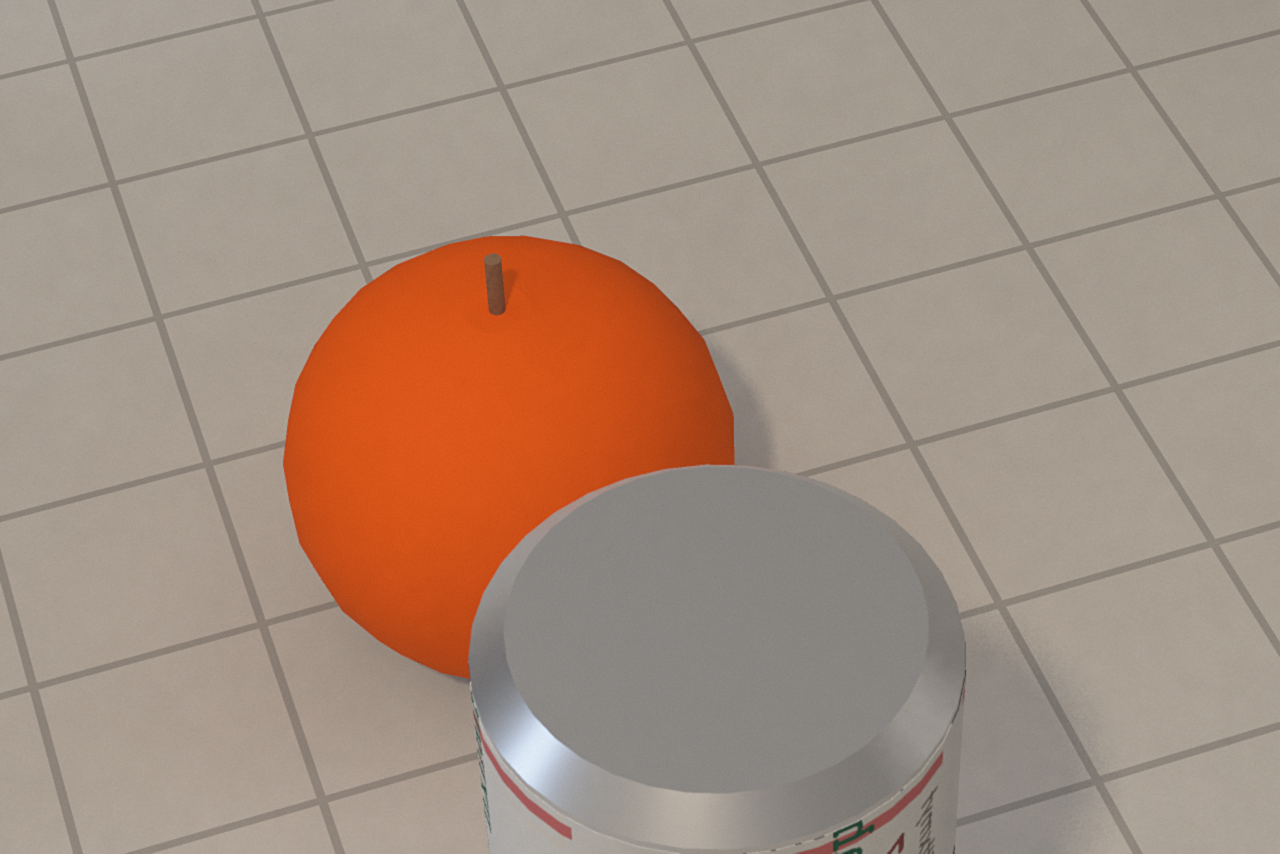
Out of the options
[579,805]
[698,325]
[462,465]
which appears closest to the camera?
[579,805]

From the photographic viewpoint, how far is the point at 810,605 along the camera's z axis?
0.341 metres

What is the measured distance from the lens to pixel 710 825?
12.77 inches

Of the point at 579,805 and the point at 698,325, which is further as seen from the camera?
the point at 698,325

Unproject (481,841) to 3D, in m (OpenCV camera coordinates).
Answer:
(-0.024, 0.063, 0.486)

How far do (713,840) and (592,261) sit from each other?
0.578ft

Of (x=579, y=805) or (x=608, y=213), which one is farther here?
(x=608, y=213)

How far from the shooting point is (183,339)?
56.2cm

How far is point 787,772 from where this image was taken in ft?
1.068

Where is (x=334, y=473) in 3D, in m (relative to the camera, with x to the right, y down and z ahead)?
(-0.045, 0.007, 0.472)

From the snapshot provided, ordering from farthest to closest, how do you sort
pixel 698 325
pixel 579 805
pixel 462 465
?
pixel 698 325
pixel 462 465
pixel 579 805

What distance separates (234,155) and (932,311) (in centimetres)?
13.4

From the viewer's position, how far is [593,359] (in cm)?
46.9

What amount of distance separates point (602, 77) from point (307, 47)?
0.190ft

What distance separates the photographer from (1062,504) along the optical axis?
529mm

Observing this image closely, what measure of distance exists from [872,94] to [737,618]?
276 mm

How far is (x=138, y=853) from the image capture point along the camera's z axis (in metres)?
0.487

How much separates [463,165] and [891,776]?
282 millimetres

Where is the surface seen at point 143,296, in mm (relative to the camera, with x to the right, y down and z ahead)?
(-88, -23, 570)

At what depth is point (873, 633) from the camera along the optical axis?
1.108ft

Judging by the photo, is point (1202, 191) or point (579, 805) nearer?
point (579, 805)

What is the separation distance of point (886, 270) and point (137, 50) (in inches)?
6.10

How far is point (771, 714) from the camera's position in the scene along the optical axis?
33.1cm
